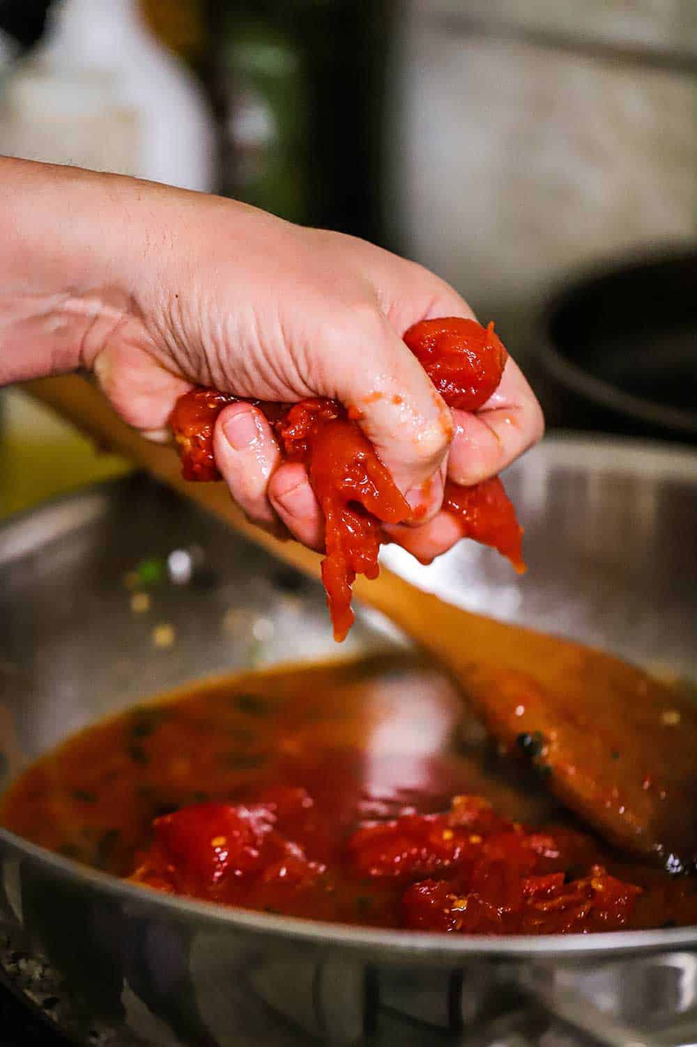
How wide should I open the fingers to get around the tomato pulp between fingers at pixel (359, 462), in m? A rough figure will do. 0.07 metres.
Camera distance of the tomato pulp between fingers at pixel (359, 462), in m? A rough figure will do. 0.41 metres.
